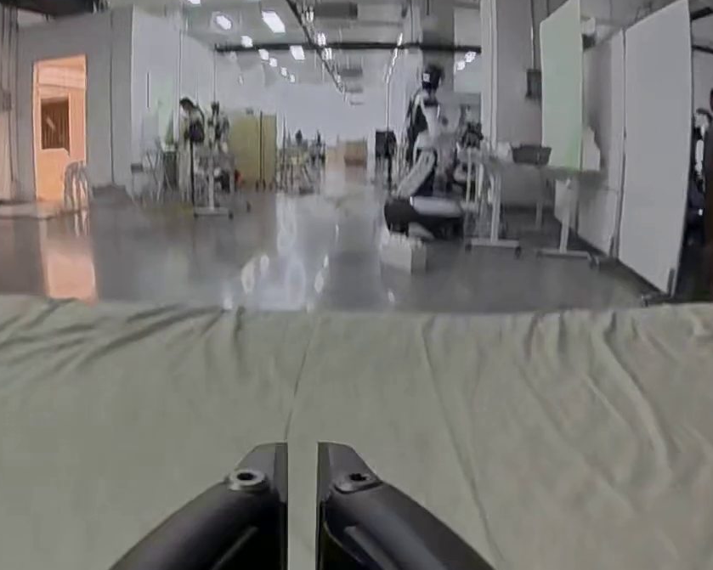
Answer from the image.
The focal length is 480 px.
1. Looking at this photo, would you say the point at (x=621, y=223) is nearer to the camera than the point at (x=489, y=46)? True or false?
True.
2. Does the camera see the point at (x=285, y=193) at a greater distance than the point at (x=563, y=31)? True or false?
True.
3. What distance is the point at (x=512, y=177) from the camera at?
Depth: 5.40 m.
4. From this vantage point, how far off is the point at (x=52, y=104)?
Around 6.02 m.
